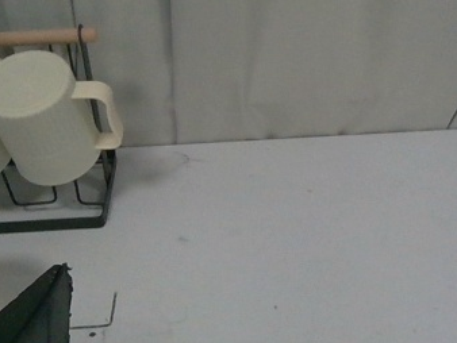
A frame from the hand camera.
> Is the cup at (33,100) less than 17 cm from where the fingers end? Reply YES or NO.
NO
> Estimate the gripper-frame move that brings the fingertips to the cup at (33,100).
15.9 cm left, 11.0 cm down, 30.6 cm forward
